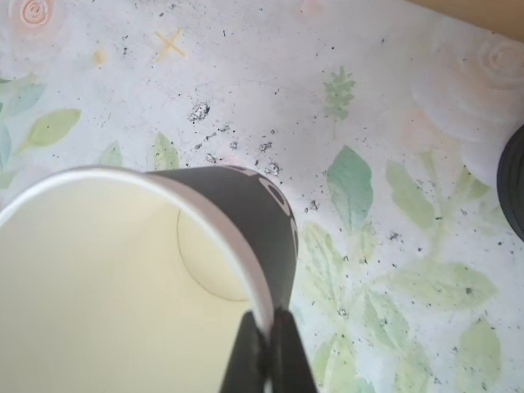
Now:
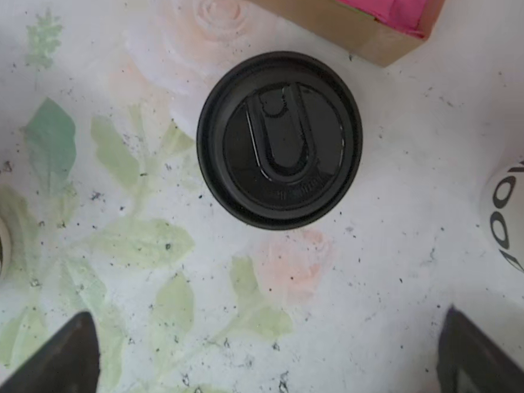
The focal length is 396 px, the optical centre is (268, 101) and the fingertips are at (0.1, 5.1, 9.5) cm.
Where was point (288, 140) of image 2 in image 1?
out of view
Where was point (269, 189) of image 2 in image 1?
out of view
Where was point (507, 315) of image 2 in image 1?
out of view
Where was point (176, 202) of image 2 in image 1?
[474, 247]
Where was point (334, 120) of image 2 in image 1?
out of view
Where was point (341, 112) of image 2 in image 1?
out of view
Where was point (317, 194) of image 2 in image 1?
out of view
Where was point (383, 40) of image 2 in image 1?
out of view
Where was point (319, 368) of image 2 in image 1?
out of view
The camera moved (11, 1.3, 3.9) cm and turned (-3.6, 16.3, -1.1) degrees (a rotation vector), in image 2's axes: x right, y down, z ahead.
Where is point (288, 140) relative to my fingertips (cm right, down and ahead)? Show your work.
In image 1: out of view, so can't triangulate
Estimated depth: about 21.1 cm
Right of the camera: about 1.1 cm
Down from the camera: about 1.9 cm
Offset = (right, down, depth) - fingertips = (1.1, 1.9, 21.1) - (0.1, 5.1, 9.5) = (1.0, -3.2, 11.6) cm
Between the fingers? no
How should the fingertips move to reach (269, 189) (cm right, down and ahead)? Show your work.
In image 1: out of view, so can't triangulate
Estimated depth: about 20.6 cm
Right of the camera: about 0.0 cm
Down from the camera: about 4.2 cm
Offset = (right, down, depth) - fingertips = (0.0, 4.2, 20.6) - (0.1, 5.1, 9.5) = (-0.1, -0.9, 11.1) cm
Between the fingers? no
